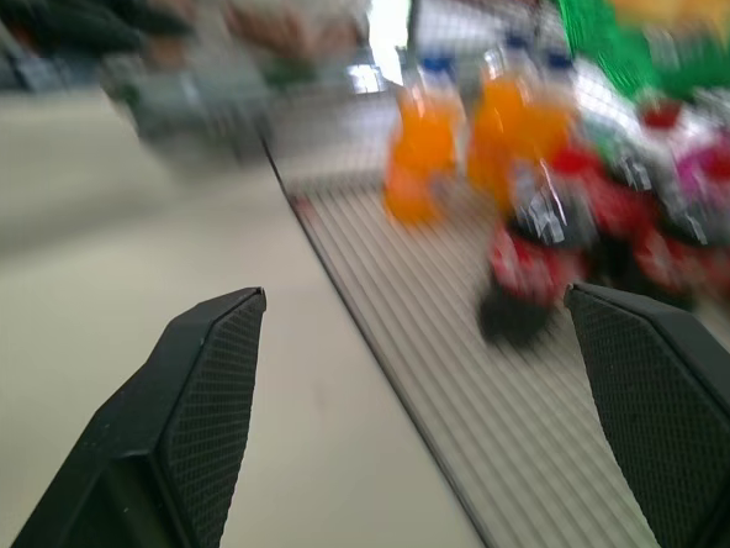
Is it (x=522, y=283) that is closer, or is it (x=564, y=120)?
(x=522, y=283)

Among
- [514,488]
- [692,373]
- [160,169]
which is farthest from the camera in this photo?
[160,169]

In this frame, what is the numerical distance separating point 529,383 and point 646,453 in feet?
0.926

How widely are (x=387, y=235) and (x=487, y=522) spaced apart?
269 millimetres

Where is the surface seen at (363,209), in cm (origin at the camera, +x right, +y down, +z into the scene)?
(-0.1, -6.5, 49.5)

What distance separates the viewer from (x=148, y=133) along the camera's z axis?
452 mm

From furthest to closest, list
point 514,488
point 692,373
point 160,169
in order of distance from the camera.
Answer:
point 160,169 > point 514,488 > point 692,373

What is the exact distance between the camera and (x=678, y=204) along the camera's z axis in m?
0.319

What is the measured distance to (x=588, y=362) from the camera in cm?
9.3

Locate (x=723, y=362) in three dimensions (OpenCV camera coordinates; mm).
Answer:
(49, 12, 65)

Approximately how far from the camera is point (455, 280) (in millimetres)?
421

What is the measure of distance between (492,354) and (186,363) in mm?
317

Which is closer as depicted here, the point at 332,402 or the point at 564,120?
the point at 332,402

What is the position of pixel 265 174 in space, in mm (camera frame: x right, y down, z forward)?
(-107, -107, 528)

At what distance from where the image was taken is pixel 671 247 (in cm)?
32.5

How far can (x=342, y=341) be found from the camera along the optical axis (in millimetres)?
355

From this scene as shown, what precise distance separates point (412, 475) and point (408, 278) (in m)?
0.178

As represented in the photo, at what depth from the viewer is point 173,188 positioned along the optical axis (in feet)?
1.603

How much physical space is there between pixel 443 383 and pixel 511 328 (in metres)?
0.065

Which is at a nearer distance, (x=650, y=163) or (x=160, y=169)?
(x=650, y=163)

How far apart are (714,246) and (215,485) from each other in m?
0.358

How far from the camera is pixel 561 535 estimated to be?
262 millimetres

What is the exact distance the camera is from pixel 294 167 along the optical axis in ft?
1.795
